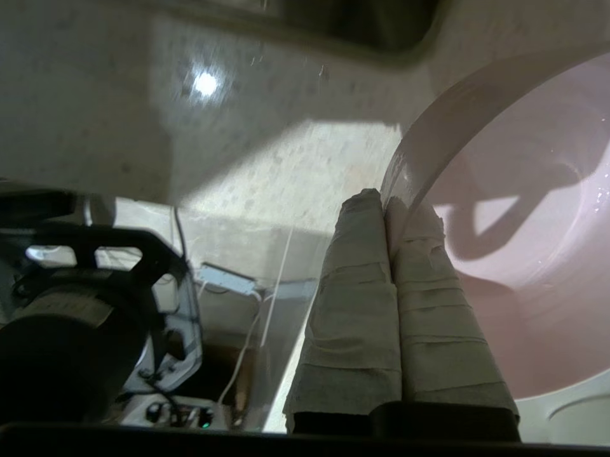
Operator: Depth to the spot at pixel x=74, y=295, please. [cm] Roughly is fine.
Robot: 32 centimetres.
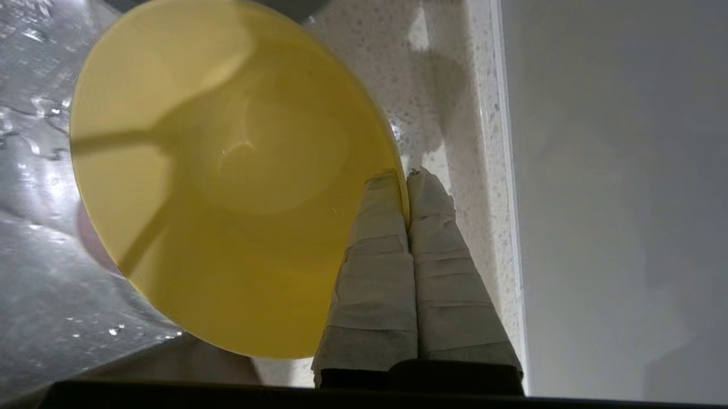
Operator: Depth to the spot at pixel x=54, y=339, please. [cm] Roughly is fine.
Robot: 40 centimetres.
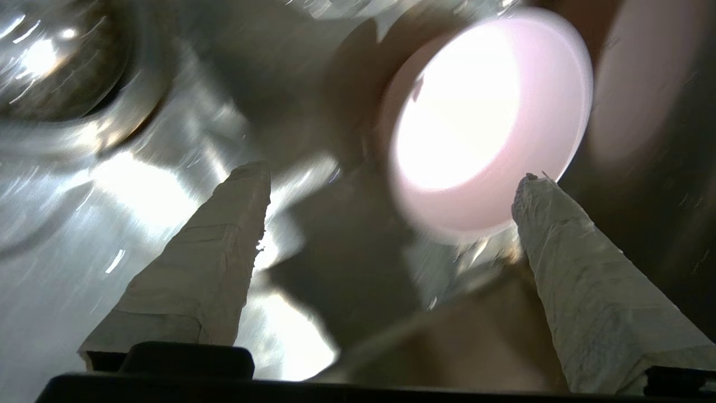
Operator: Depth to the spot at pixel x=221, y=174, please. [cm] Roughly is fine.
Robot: 21 centimetres.
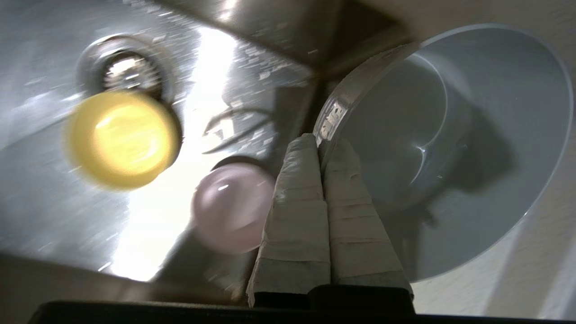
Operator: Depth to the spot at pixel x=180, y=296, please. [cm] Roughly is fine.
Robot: 46 centimetres.
